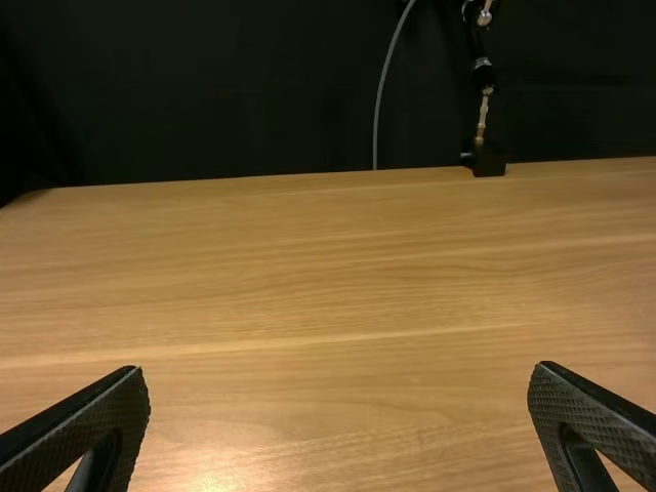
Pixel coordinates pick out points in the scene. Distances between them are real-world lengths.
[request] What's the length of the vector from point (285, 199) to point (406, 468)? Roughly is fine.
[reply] A straight line from point (285, 199) to point (406, 468) would be 37 centimeters long.
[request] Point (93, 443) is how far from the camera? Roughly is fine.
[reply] The camera is separated from point (93, 443) by 6 centimeters.
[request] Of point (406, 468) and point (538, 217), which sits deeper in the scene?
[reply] In this photo, of point (406, 468) and point (538, 217), the more distant one is point (538, 217).
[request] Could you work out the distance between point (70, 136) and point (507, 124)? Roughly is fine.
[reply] Measured in 3D, the distance from point (70, 136) to point (507, 124) is 73 centimeters.
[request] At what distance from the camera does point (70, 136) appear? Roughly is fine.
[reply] Measured from the camera, point (70, 136) is 64 centimeters away.
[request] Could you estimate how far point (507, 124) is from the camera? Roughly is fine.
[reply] The camera is separated from point (507, 124) by 70 centimeters.
